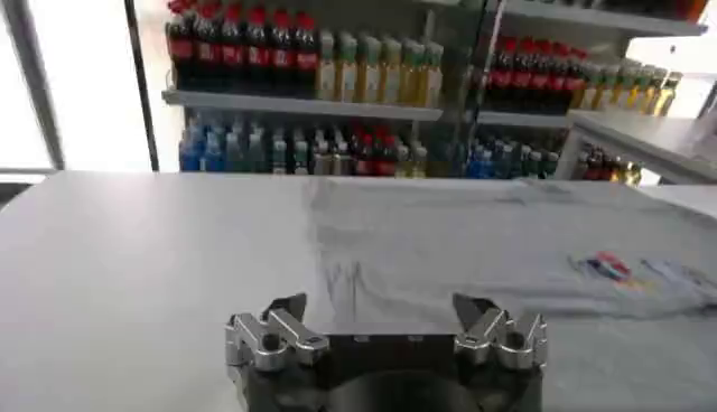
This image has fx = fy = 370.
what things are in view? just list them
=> grey garment, white table, shelves, drink bottles, gripper
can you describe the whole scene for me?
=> a light grey piece of clothing with a small colorful print is spread out on a white table, with a black and silver gripper at the bottom of the view. behind the table are shelves lined with bottled drinks, some dark with red caps and others yellowish or blue. bright light comes in from the left.
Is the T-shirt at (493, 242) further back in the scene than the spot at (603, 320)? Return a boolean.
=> true
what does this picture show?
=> a gripper facing a grey garment laid on a white table, with shelves of bottled drinks in the background.
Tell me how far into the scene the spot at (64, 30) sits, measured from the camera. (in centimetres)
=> 151.5 cm
